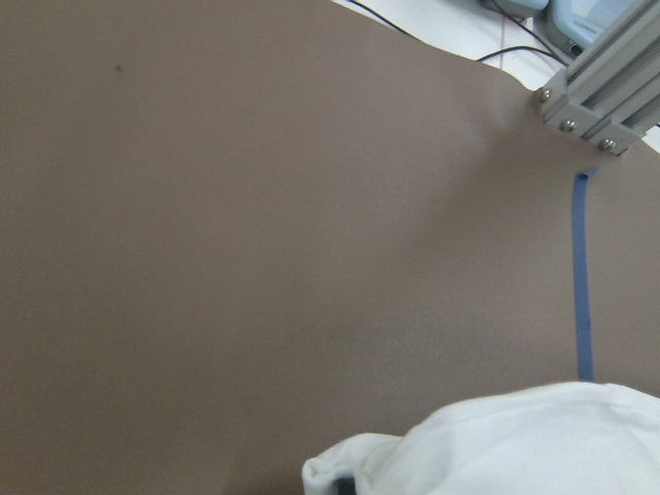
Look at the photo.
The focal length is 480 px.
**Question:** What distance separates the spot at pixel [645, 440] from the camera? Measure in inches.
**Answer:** approx. 9.4 in

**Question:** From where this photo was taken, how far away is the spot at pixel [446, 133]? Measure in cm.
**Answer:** approx. 29.6 cm

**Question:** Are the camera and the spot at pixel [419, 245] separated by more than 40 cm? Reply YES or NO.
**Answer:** NO

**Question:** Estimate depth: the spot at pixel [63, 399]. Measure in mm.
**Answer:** approx. 174 mm

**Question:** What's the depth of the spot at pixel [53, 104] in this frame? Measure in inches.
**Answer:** approx. 8.7 in

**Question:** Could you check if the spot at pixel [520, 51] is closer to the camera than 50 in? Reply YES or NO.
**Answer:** YES

